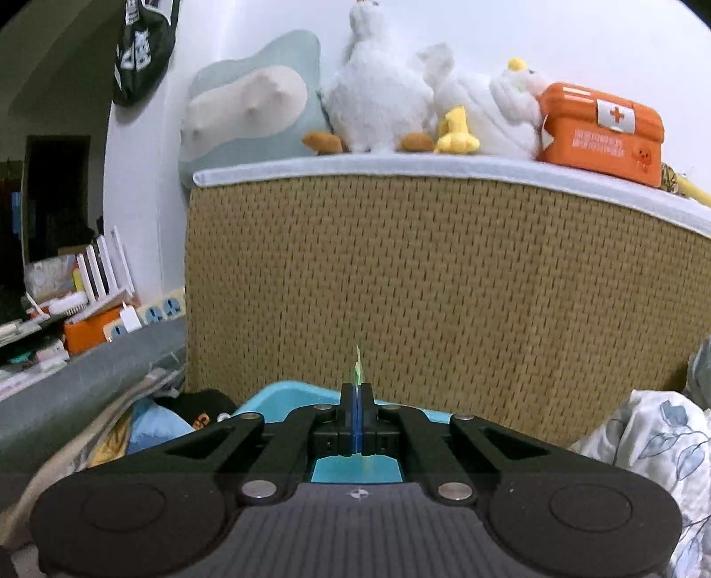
Question: With the spot at pixel (624, 214) as zero, what's the depth of the spot at pixel (274, 205)?
Answer: 14.4 cm.

Question: With the spot at pixel (473, 359) as zero, what's the depth of the spot at pixel (143, 217)?
Answer: 16.6 cm.

Question: With the spot at pixel (561, 177) as zero, what's the depth of the spot at pixel (204, 53)?
Answer: 20.5 cm.

